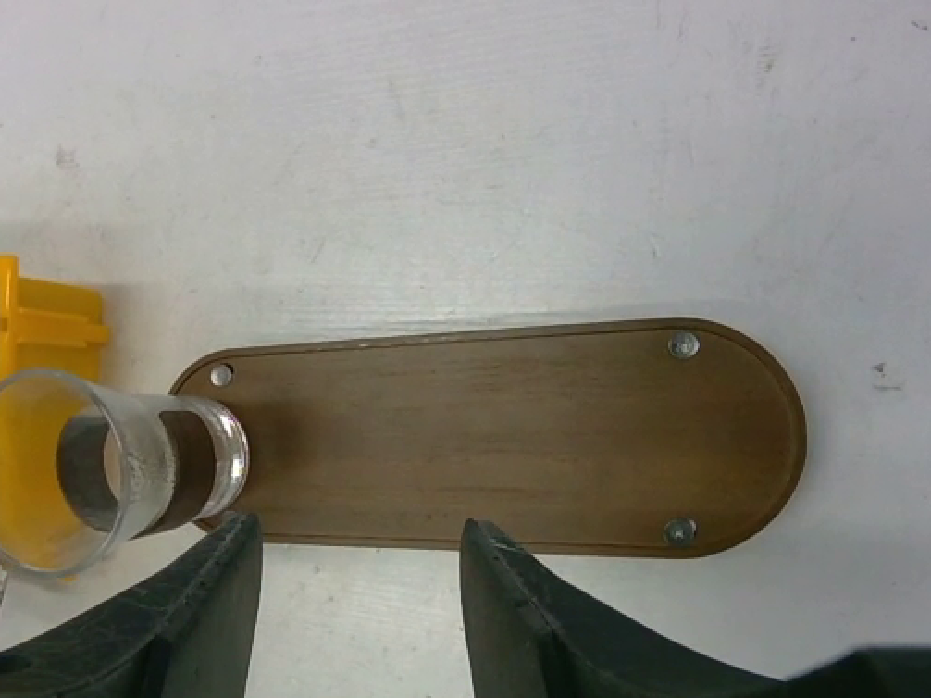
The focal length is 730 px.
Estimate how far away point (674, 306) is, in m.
0.322
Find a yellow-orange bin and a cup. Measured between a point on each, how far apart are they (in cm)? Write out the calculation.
Yellow-orange bin: pixel (49, 323), depth ≈ 38.9 cm
Cup: pixel (82, 467), depth ≈ 34.6 cm
Gap across the image ≈ 8.4 cm
Depth gap = 38.9 - 34.6 = 4.3 cm
Total distance = √(gap across the image² + depth gap²) = √(8.4² + 4.3²) = 9.4 cm
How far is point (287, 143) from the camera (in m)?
0.389
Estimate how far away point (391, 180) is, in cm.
36.8
